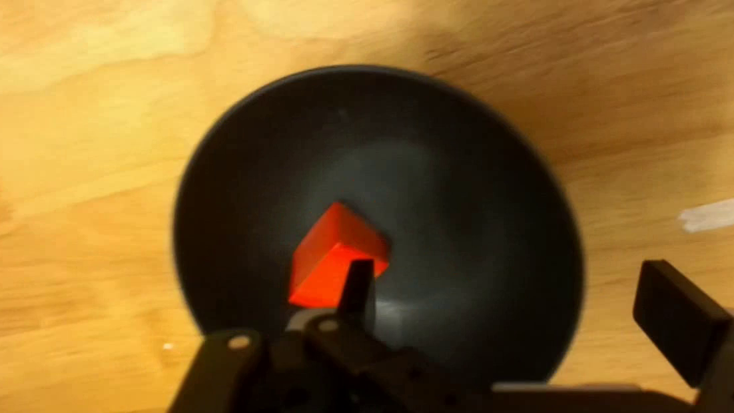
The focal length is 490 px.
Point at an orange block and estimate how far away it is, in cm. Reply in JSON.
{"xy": [342, 240], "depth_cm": 22.6}
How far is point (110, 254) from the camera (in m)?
0.30
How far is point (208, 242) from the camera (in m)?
0.23
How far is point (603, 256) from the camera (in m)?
0.24
